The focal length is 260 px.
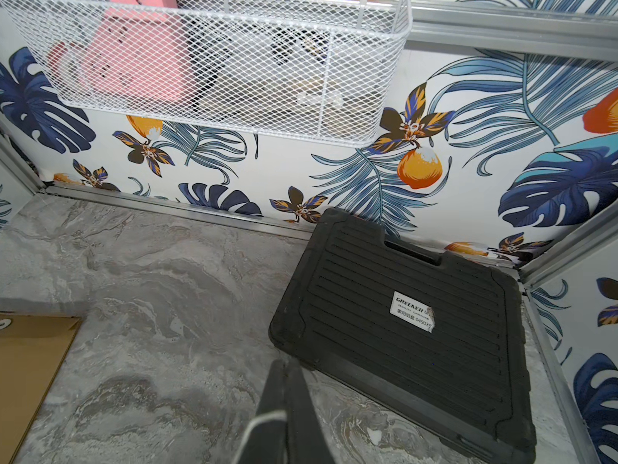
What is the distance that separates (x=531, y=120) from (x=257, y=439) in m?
0.502

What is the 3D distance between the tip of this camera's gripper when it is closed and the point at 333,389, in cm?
39.0

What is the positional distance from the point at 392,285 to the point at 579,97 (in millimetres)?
340

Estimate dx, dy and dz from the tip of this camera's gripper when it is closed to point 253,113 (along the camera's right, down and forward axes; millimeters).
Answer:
(-57, -175, 194)

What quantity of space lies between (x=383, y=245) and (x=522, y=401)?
10.85 inches

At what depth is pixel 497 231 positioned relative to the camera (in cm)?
57.2

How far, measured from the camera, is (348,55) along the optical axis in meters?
0.231

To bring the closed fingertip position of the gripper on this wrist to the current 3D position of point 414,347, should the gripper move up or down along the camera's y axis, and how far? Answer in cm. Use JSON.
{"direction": "down", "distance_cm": 11.5}

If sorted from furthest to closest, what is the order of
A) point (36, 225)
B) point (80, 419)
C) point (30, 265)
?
point (36, 225)
point (30, 265)
point (80, 419)

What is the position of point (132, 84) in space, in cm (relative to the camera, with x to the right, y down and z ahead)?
(-19.9, -15.4, 27.2)

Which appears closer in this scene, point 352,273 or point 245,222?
point 352,273

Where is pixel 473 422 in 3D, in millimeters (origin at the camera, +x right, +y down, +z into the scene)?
(213, 231, 362)

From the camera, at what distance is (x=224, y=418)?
15.21 inches

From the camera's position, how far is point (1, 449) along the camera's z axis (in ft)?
1.064

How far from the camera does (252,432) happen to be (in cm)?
6.4

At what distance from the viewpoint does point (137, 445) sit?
35.2cm

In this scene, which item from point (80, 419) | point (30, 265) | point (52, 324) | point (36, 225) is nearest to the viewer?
point (80, 419)

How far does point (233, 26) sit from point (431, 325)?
46.7 cm

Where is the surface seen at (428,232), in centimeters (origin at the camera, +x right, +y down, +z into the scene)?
(26.1, 0.1, 60.1)

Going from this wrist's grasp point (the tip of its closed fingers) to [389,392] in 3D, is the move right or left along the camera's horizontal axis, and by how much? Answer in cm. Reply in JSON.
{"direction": "right", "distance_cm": 11.9}

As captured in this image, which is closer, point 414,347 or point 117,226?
point 414,347

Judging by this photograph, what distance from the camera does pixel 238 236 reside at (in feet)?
1.911

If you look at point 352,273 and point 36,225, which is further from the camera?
point 36,225

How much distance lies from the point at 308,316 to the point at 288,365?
337 mm

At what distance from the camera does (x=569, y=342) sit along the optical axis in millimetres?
509

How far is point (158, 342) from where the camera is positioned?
0.432m

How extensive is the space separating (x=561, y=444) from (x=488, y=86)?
0.517 metres
